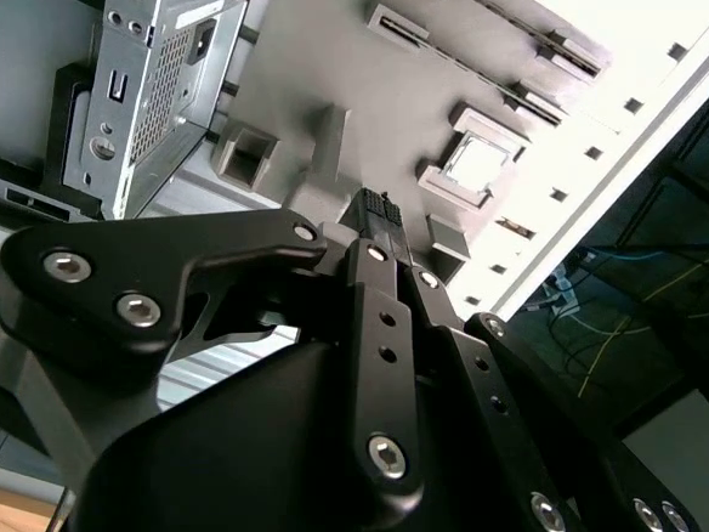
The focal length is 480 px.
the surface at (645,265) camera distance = 54 in.
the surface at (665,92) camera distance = 13 in.
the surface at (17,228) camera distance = 8 in.
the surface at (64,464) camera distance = 3 in.
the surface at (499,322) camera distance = 5 in.
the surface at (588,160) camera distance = 14 in.
